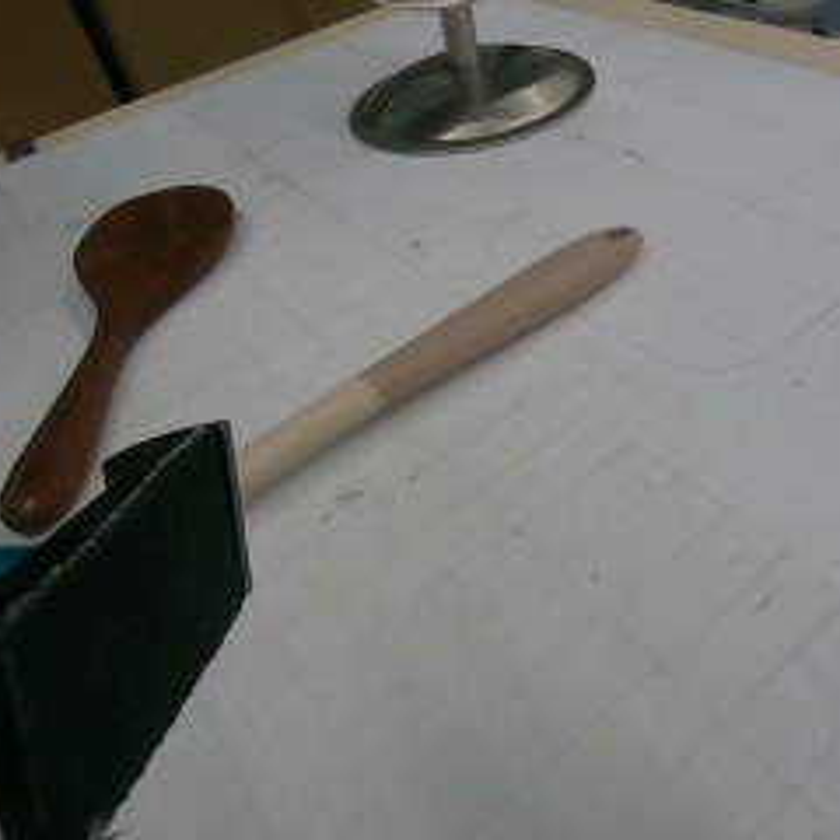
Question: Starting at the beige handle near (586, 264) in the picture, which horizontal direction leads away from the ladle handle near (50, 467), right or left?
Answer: right

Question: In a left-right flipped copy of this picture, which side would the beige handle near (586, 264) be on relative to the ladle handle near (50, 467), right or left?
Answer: left

